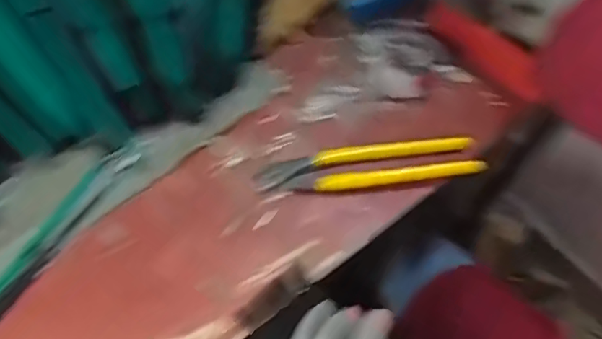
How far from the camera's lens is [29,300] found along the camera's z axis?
0.453m

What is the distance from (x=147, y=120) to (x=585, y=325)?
39.08 inches

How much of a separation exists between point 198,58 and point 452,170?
247 mm

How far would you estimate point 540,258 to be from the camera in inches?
41.52

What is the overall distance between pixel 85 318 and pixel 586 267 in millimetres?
887

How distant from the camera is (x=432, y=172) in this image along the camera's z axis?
494 millimetres

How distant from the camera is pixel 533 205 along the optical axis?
0.974 meters

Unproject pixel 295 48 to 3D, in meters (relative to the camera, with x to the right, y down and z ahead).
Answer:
(-0.005, -0.122, 0.566)

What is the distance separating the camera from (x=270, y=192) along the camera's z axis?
491mm

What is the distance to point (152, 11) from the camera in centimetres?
45.7

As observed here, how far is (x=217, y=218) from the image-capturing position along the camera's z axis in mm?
478

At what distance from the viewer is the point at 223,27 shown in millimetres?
500

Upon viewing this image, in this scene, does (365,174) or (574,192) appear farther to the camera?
(574,192)

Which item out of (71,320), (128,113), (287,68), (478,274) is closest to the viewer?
(71,320)

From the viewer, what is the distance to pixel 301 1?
1.773 ft

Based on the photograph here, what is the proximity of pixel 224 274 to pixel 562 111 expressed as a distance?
1.031ft

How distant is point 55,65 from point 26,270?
0.561 ft

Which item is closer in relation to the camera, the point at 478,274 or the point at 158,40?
the point at 158,40

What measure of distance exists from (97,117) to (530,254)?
863 mm

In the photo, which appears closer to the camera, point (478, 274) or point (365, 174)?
point (365, 174)

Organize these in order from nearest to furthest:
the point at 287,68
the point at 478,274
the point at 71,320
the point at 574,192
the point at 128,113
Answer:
1. the point at 71,320
2. the point at 128,113
3. the point at 287,68
4. the point at 478,274
5. the point at 574,192

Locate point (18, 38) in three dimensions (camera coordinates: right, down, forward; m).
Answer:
(-0.224, -0.104, 0.442)

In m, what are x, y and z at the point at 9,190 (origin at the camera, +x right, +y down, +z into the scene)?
(-0.248, 0.018, 0.476)
